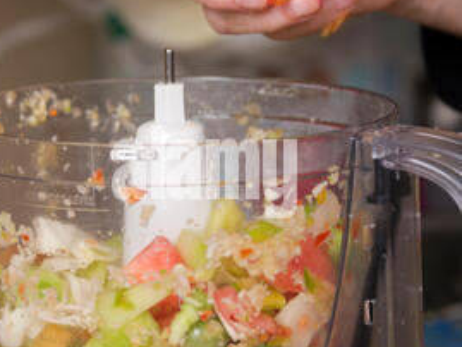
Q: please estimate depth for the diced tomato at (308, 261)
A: Looks like 72.7cm.
